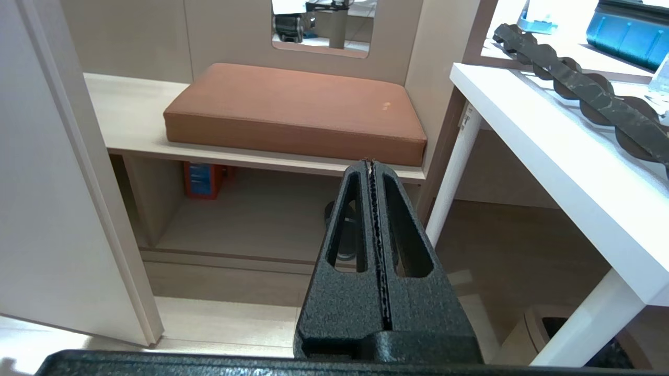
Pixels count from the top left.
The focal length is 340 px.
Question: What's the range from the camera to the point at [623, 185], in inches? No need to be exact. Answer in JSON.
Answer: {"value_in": 14}

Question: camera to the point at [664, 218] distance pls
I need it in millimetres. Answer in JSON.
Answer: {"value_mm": 306}

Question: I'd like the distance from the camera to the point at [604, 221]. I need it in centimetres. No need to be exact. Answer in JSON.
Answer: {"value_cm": 31}

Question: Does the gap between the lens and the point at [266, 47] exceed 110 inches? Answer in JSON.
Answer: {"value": false}

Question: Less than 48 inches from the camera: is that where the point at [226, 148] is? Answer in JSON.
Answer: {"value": true}

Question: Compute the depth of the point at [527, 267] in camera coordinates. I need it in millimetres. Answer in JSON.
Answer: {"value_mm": 1232}

